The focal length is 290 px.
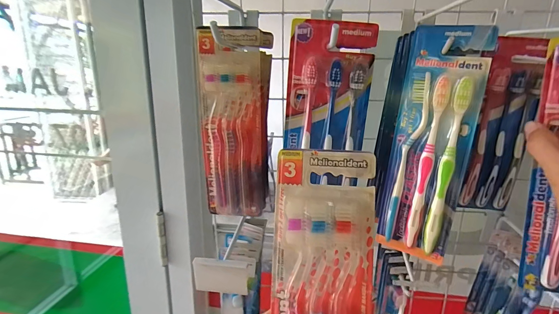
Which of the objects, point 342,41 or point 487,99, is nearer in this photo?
point 342,41

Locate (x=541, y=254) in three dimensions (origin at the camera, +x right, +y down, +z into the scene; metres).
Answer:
(0.239, 0.088, 0.262)

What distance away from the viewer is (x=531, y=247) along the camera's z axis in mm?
267

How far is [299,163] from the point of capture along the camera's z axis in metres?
0.222

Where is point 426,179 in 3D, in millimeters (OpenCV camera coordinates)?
(151, 23, 297)

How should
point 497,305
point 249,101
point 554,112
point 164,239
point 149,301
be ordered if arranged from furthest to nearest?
point 149,301, point 164,239, point 497,305, point 249,101, point 554,112

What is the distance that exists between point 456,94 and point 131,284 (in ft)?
2.181

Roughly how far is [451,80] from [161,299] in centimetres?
69.1

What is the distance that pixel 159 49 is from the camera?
0.443m

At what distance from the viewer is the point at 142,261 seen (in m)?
0.623

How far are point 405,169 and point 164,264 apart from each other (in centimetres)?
46.1

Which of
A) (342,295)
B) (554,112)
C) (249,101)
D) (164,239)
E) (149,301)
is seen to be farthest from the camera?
(149,301)

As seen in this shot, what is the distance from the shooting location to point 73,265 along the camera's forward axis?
2.326 metres

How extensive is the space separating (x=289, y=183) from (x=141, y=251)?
518 mm

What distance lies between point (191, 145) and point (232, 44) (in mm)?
222

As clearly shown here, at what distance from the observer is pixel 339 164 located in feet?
0.704

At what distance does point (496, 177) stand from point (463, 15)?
0.216 metres

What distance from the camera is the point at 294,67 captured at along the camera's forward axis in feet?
0.970

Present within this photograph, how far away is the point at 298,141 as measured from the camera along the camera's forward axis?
0.319m

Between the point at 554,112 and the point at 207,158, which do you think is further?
the point at 207,158

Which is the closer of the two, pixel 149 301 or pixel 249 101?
pixel 249 101

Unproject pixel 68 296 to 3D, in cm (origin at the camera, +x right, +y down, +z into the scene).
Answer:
(-155.0, 102.5, 226.8)

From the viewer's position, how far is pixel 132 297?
626 millimetres
